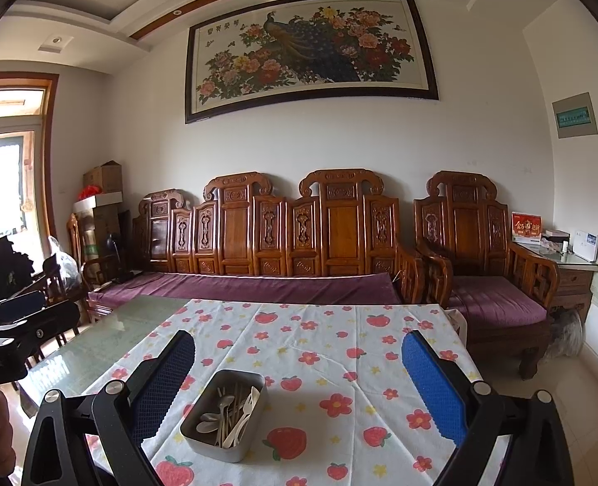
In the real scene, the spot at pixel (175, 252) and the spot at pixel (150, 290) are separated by 0.43 meters, point to point.
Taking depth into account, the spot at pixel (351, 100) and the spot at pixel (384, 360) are 1.50 meters apart.
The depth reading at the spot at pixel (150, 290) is 1.44 meters.
